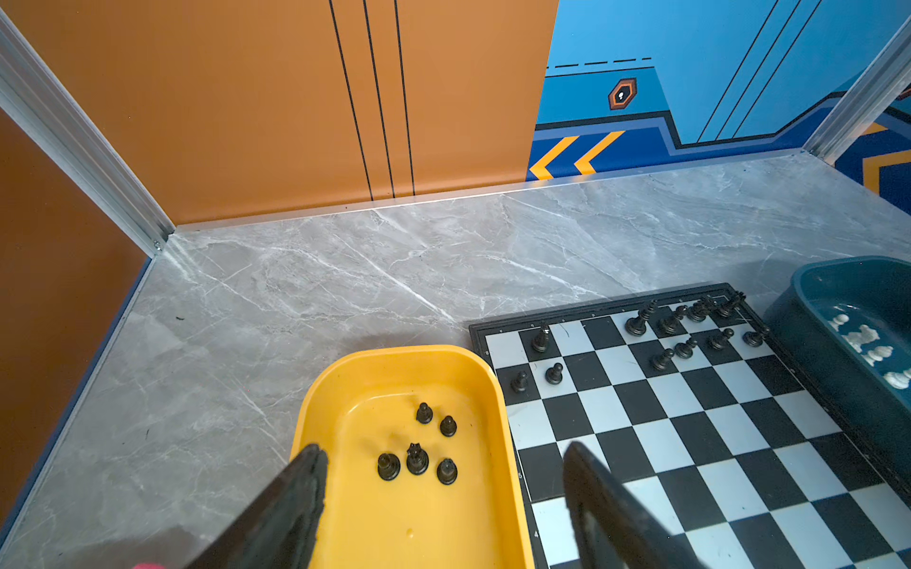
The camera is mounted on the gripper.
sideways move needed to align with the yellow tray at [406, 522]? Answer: 29 mm left
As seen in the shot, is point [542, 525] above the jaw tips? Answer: No
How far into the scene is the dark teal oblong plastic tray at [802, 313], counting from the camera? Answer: Approximately 313 mm
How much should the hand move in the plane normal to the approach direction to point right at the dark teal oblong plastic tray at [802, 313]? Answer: 355 mm right and 81 mm down
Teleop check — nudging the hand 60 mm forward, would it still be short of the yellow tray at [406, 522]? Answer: Yes
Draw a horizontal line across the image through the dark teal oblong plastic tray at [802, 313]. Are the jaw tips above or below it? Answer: Below
